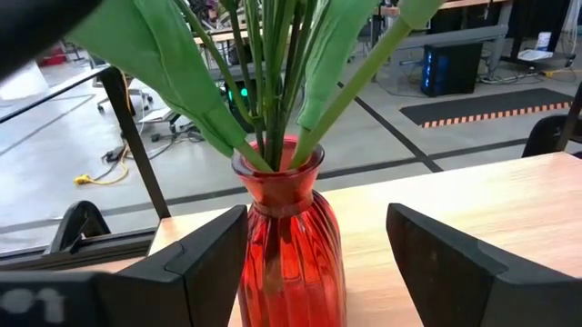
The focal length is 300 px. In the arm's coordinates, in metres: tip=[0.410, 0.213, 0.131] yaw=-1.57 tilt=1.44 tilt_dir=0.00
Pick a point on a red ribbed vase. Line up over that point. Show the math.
Red ribbed vase: pixel (290, 245)
Spot straight below the gripper: (319, 257)
Error right in the picture ≈ -0.011 m
Error up in the picture ≈ 0.000 m
Picture right, in the arm's axes = (cos(yaw), sin(yaw)) = (cos(-1.57), sin(-1.57)) = (0.001, -1.000)
Picture up, in the arm's axes = (-sin(yaw), cos(yaw)) = (1.000, 0.001)
Move = error right × picture right + error up × picture up = -0.011 × (0.001, -1.000) + 0.000 × (1.000, 0.001) = (0.000, 0.011) m
Target = tip + move = (0.410, 0.213) + (0.000, 0.011) = (0.410, 0.224) m
Distance to move = √(0.000² + 0.011²) = 0.011 m
Lined up already (within 0.02 m)? 0.011 < 0.02, so yes
